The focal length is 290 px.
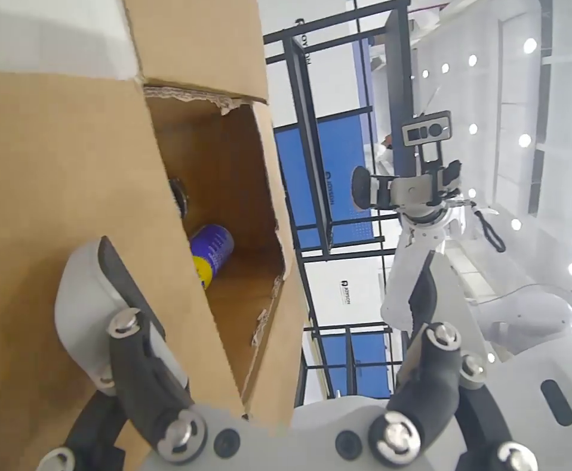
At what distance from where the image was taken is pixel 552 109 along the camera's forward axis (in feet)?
12.295

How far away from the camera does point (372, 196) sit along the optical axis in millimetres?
397

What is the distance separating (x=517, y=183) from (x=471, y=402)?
5.955 meters

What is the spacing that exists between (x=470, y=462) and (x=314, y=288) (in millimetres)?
3772

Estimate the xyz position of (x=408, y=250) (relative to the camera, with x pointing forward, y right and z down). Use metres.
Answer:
(0.499, 0.217, 0.027)

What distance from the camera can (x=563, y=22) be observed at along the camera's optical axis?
3.329 metres

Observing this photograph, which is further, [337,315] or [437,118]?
[337,315]

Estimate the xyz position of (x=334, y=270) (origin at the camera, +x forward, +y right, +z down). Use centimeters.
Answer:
(359.1, 60.5, 44.0)

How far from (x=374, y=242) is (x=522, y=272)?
3.171 metres

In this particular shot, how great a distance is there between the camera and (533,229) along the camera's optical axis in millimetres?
4393

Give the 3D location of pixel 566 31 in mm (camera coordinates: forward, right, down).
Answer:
(3323, 3621, -2640)

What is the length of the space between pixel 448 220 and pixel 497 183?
19.080 ft

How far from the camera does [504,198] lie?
4.856 metres

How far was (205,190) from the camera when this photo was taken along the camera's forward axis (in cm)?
41.4

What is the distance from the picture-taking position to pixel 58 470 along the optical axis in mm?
66

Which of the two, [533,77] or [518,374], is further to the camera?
[533,77]

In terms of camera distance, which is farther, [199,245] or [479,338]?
[199,245]

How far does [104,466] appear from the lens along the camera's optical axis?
0.074 m

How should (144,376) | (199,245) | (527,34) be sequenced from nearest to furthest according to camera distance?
(144,376) → (199,245) → (527,34)

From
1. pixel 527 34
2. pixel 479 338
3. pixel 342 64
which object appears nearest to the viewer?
pixel 479 338

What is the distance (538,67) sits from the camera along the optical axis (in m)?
3.824

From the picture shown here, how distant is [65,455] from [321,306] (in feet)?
12.932

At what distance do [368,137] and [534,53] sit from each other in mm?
3269
